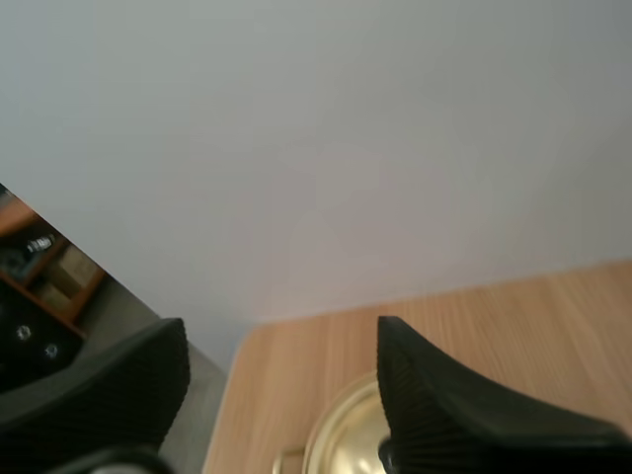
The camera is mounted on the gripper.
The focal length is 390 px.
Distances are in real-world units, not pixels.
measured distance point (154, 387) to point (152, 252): 0.421 m.
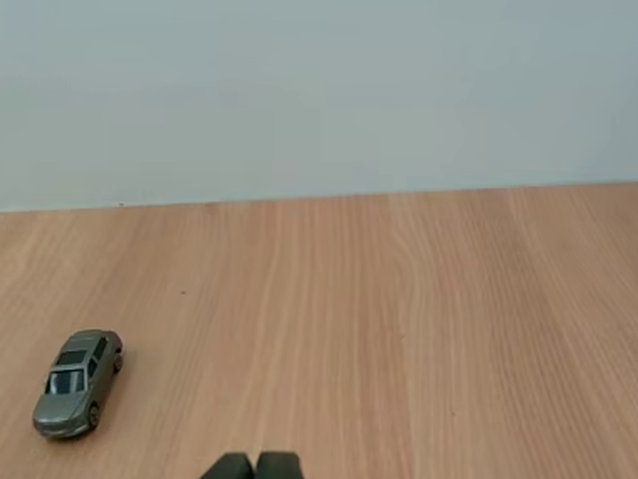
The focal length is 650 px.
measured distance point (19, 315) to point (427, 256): 0.249 m.
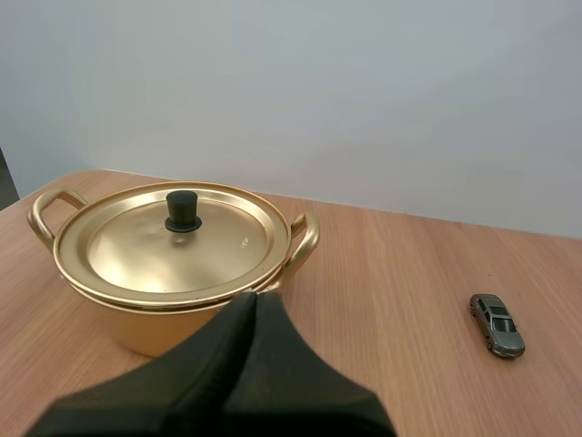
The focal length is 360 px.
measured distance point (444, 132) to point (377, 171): 0.094 m.
